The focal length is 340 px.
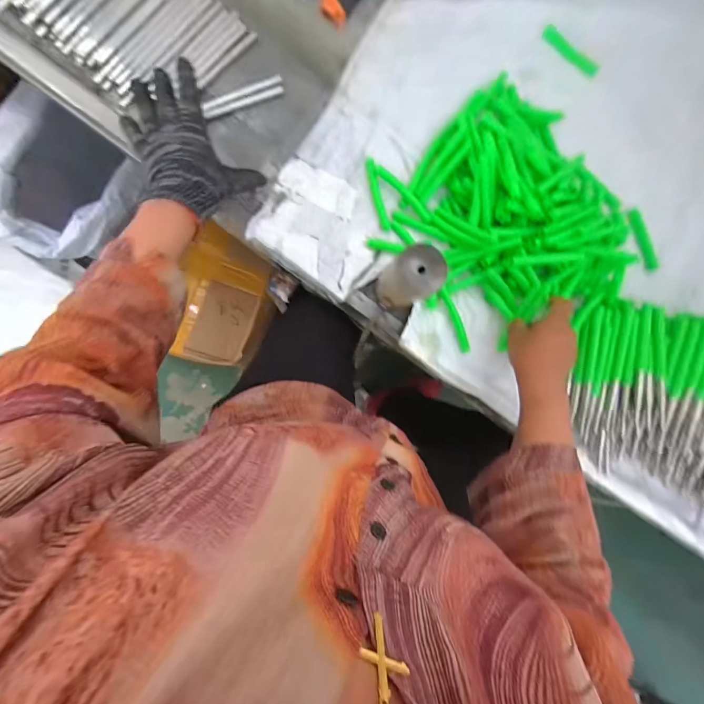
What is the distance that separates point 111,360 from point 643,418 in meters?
0.642

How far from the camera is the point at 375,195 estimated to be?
0.494m

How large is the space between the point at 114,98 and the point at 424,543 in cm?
63.1

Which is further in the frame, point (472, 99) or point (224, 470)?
point (472, 99)

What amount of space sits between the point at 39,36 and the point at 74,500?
24.13 inches

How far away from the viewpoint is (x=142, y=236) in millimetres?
341

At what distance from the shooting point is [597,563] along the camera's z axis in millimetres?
319

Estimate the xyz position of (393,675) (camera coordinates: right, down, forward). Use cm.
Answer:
(1.9, 14.9, 15.9)

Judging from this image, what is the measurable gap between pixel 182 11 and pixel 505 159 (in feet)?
1.568

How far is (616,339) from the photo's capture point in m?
0.496

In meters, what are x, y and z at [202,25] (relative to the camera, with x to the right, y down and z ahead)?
(-0.203, -0.445, 0.469)

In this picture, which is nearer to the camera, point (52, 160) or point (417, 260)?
point (417, 260)

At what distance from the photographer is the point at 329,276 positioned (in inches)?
18.65

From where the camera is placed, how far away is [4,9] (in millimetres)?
426

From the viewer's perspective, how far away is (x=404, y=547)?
23.3 cm

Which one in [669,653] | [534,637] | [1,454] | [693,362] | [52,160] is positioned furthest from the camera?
[669,653]

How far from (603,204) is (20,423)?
0.684 meters

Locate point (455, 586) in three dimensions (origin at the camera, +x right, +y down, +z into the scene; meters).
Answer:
(0.067, 0.152, 0.223)

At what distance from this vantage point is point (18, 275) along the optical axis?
690 mm

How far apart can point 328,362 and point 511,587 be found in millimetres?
442

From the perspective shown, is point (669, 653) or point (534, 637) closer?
point (534, 637)

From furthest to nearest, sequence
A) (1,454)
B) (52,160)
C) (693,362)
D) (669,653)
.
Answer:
(669,653)
(52,160)
(693,362)
(1,454)

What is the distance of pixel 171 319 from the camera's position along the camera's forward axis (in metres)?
0.375
